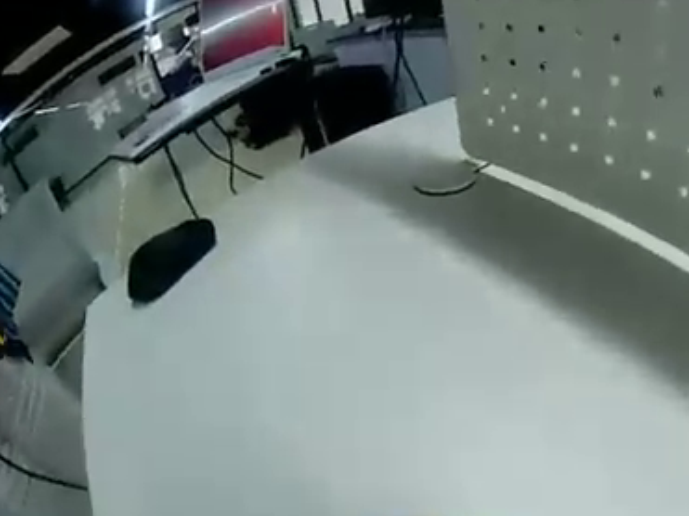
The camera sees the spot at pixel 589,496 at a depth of 4.1 in.
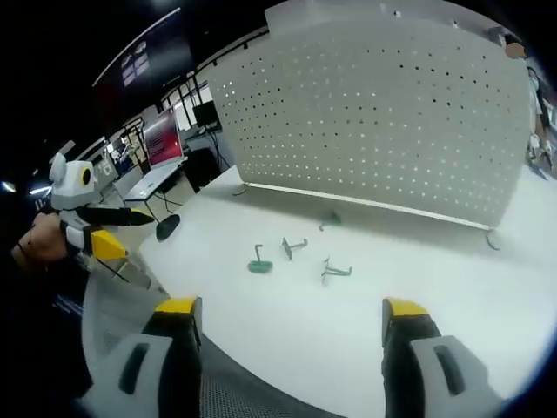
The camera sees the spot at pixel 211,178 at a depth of 101.2 in.
